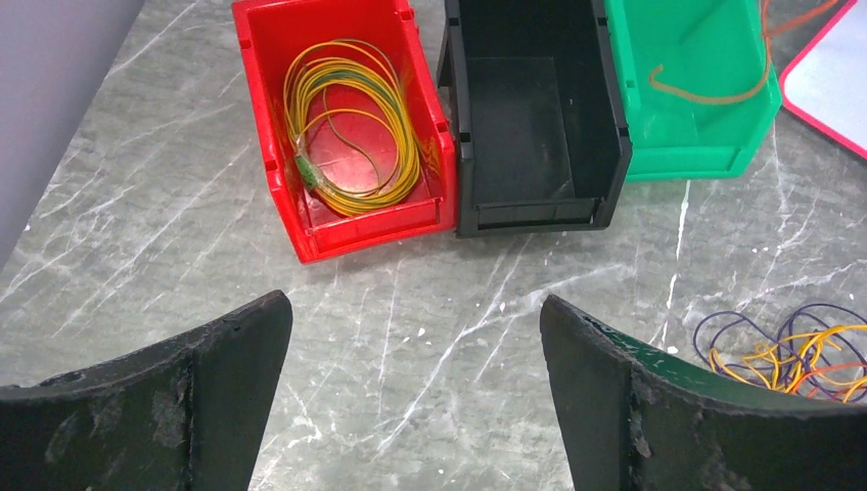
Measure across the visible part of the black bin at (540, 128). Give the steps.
Real size ≈ 12.0 cm
Opposite edges: (451, 119), (622, 108)
Apparent size = √((622 − 451)² + (119 − 108)²) = 171 px
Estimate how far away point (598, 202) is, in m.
0.328
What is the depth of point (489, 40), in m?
0.370
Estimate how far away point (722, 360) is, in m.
0.360
